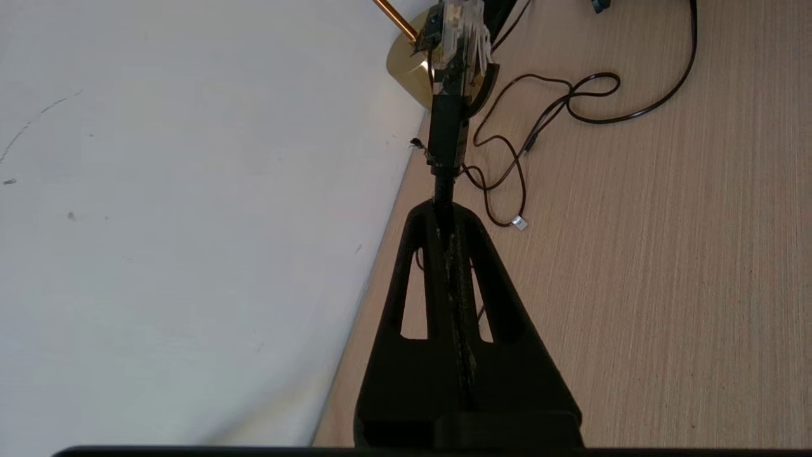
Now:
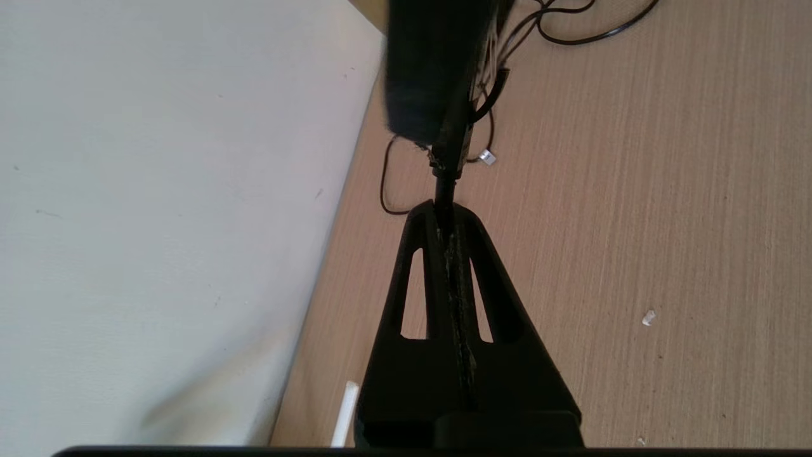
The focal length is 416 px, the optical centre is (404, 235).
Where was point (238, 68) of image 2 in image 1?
[295, 135]
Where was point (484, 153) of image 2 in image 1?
[517, 219]
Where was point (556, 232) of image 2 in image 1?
[586, 297]
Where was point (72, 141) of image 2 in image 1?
[152, 197]
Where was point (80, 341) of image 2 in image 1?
[136, 378]
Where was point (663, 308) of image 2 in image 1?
[694, 376]
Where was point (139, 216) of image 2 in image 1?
[199, 264]
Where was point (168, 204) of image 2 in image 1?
[224, 254]
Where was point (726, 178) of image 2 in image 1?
[750, 252]
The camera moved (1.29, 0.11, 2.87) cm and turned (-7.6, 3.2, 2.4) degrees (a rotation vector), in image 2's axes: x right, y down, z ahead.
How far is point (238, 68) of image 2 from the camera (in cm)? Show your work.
Same point in image 1: (295, 135)
Lens distortion: small
Corrected for the turn = (295, 135) rotated by (7.6, -3.2, -2.4) degrees = (259, 78)
Shift in x = 259 - 238 = 21 px
Pixels from centre = 259 - 404 = -145 px
Depth = (focal length * move right - pixels from centre * move ahead) / shift = (416 * 1.29 - (-145) * 2.87) / 21 = (536.64 - (-416.15)) / 21 = 952.79 / 21 = 45.4 cm
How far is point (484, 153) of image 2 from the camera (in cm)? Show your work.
Same point in image 1: (517, 219)
Lens distortion: small
Corrected for the turn = (517, 219) rotated by (7.6, -3.2, -2.4) degrees = (492, 159)
Shift in x = 492 - 484 = 8 px, too small to triangulate
Estimated depth ~ 42.0 cm
